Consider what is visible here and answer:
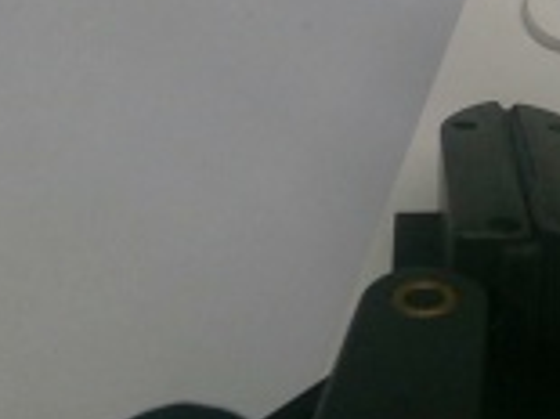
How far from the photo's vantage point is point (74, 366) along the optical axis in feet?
0.446

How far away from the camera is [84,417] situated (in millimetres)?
133

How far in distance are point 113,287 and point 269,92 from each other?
44 millimetres

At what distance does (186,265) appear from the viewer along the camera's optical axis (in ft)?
0.458

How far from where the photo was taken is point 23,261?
0.143 m

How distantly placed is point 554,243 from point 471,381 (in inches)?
0.73

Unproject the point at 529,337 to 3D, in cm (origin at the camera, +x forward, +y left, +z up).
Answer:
(7.5, -2.4, -1.3)

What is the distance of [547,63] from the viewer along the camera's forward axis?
115 mm

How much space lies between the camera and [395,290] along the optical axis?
7.3 centimetres

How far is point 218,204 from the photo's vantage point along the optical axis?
143 millimetres

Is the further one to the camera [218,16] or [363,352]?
[218,16]

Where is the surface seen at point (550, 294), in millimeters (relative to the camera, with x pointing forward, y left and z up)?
(74, -26, -8)

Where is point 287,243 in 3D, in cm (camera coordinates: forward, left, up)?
(13.9, -0.2, -0.6)

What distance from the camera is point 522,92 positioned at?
0.368 feet

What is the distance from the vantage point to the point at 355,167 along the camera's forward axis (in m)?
0.142

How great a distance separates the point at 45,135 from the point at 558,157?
0.099 metres

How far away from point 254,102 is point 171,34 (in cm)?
2.2

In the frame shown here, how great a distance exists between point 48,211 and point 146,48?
0.035 metres

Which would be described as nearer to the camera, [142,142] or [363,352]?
[363,352]

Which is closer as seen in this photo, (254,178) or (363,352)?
(363,352)
